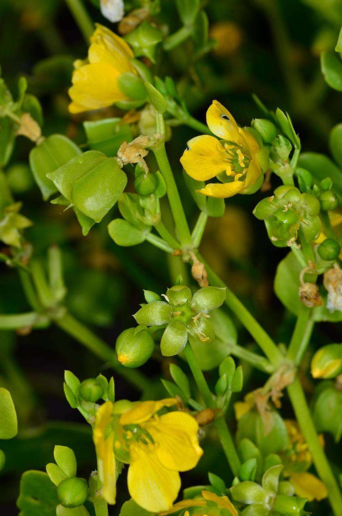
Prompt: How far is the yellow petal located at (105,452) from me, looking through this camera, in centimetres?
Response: About 10.4 centimetres.

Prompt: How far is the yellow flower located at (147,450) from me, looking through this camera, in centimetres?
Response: About 11.1 centimetres.

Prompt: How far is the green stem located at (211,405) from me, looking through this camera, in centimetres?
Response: About 12.1 centimetres.

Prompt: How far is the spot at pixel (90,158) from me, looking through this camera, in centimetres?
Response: About 11.5 centimetres.

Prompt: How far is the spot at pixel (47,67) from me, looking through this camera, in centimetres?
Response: About 15.8 centimetres.

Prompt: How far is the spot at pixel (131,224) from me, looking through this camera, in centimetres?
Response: About 12.4 centimetres.

